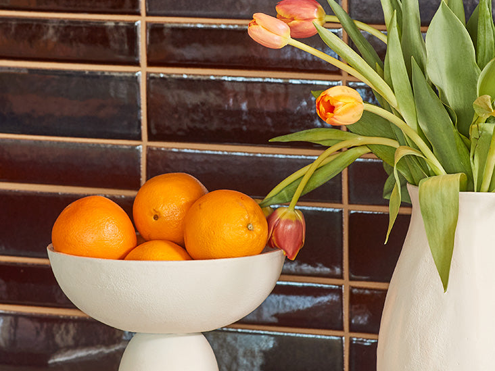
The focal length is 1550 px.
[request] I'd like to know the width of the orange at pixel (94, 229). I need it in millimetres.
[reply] approximately 80 mm
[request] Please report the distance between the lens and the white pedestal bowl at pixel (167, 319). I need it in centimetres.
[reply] approximately 148.1 cm
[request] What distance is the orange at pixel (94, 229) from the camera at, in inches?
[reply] approximately 58.5 in
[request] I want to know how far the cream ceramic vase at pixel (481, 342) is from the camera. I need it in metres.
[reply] approximately 1.383 m
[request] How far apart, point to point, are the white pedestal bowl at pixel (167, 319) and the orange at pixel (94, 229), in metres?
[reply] approximately 0.112 m
